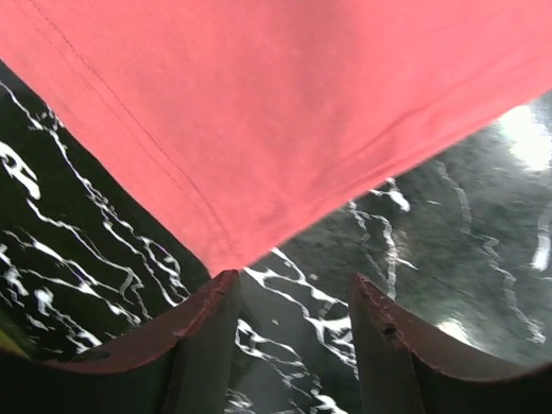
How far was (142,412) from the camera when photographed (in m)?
0.06

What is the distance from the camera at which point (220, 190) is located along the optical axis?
0.20 m

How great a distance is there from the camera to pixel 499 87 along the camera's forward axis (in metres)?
0.15

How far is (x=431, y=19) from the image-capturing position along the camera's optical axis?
0.15 meters

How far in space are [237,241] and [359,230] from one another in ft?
0.20

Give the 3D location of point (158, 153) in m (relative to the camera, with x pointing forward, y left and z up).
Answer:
(0.196, 0.054, 0.025)

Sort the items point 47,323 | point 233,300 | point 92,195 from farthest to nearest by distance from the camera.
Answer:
point 47,323
point 92,195
point 233,300

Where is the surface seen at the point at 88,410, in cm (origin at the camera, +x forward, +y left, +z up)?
(5.2, 2.4, -2.6)

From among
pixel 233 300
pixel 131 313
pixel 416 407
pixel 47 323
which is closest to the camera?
pixel 416 407

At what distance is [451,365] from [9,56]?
214 millimetres

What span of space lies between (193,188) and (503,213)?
141mm

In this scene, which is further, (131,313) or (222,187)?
(131,313)

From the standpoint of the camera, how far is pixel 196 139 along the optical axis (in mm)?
189

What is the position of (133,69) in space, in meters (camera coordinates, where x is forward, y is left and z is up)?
(0.181, 0.060, 0.058)

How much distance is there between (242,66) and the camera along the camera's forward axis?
0.17 meters

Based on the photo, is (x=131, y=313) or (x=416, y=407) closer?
(x=416, y=407)

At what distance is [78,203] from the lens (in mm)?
221

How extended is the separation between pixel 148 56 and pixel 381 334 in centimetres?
14.7

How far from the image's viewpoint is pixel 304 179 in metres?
0.18

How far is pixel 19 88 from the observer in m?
0.20

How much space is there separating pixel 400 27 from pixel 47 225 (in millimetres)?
204

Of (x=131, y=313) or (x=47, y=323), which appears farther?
(x=47, y=323)
